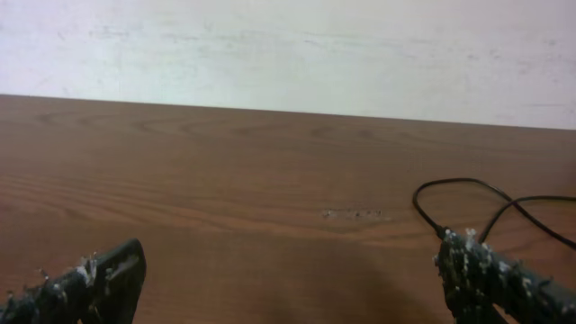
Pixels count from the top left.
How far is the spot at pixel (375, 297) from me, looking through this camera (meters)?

0.263 meters

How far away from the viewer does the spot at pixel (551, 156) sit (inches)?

19.3 inches

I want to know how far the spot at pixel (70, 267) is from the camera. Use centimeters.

28.0 centimeters

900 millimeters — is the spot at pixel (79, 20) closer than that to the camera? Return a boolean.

true

